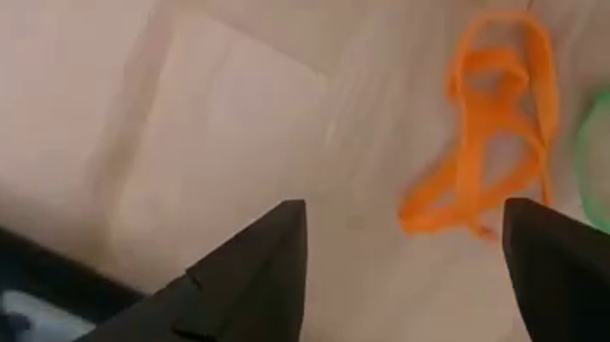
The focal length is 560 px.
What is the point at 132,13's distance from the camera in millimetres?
163

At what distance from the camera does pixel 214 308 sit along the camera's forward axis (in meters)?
0.067

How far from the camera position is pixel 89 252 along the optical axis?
22.1 cm

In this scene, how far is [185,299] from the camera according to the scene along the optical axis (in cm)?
6.9

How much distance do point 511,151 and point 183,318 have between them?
11.7 centimetres

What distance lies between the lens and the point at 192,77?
0.170 meters

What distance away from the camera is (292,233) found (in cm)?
9.3

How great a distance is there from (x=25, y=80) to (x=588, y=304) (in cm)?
17.6

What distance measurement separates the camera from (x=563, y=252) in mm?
79

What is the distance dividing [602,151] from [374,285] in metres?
0.087

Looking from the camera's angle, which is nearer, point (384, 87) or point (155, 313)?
point (155, 313)

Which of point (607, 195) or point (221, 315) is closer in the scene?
point (221, 315)

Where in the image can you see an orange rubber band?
[492, 141]

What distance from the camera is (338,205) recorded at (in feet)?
0.598

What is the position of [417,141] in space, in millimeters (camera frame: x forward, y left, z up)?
(163, -33, 9)

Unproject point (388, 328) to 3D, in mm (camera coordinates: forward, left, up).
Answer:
(206, -31, -57)

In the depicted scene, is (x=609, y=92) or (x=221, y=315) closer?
(x=221, y=315)

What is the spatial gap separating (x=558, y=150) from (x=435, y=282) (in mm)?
63
